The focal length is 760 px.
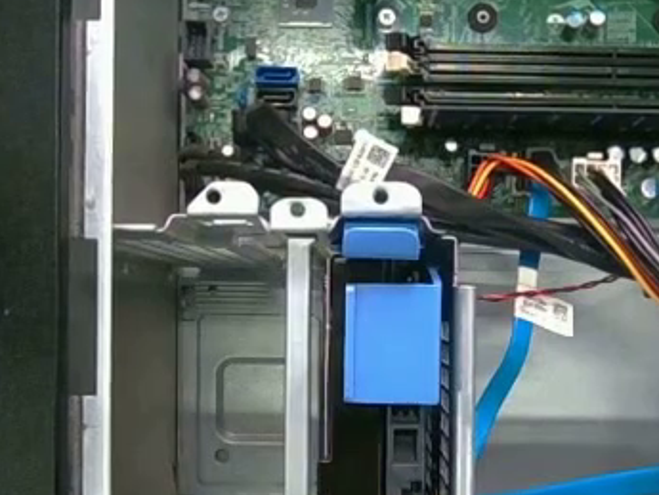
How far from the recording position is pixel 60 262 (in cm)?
15.3

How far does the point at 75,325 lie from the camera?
0.155 m

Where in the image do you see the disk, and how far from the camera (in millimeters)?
(386, 348), 164 millimeters

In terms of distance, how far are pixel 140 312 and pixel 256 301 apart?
0.072 metres

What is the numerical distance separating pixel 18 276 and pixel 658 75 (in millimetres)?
254

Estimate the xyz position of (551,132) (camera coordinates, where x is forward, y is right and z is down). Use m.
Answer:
(0.301, 0.088, -0.045)

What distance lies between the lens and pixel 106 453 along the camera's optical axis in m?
0.156

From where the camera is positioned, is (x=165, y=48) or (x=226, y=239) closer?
(x=226, y=239)

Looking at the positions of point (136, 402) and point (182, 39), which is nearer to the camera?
point (136, 402)

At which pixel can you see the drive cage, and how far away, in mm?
[222,402], 317 mm

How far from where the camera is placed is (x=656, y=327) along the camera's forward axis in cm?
31.8

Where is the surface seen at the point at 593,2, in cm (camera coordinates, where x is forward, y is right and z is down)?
(31.2, 10.8, -9.9)

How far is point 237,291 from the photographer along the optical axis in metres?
0.320

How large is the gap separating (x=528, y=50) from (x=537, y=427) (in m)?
0.156

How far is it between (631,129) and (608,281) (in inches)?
2.55

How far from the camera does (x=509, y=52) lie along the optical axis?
30.6 cm

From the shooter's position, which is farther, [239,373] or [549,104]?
[239,373]

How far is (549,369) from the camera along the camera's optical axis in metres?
0.318

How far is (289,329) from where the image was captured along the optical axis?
0.169 meters
